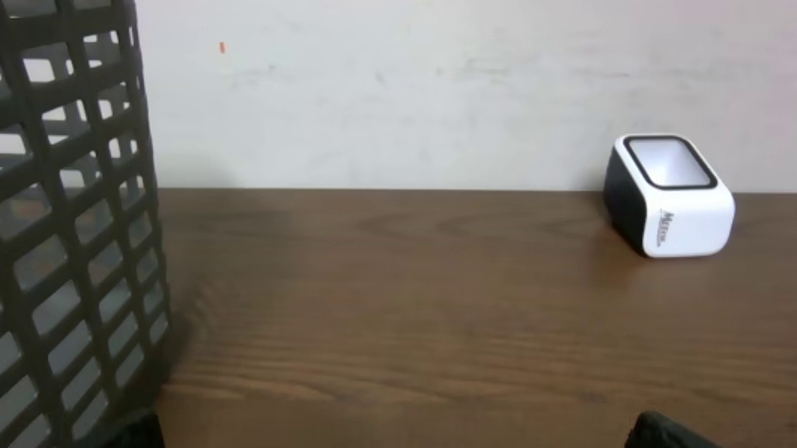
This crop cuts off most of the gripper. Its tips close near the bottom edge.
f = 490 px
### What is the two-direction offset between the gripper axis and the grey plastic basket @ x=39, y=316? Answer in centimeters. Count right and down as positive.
-14.8, 3.6

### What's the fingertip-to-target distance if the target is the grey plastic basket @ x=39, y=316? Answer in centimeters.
18.2

